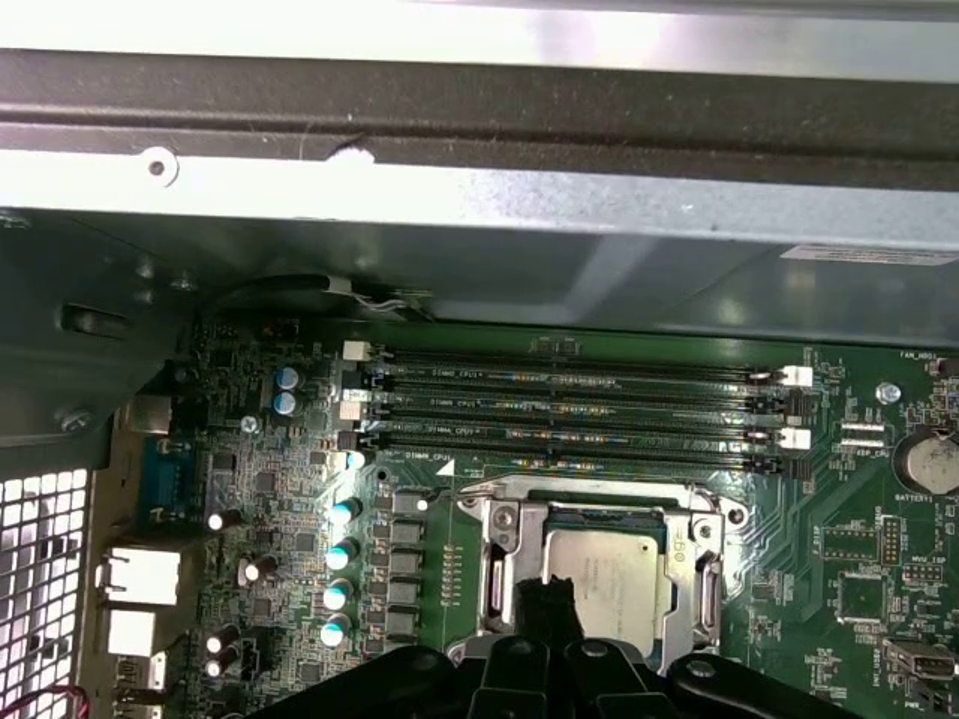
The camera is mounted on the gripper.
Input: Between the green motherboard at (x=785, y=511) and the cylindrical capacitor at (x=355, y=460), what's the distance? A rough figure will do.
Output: 0.15 m
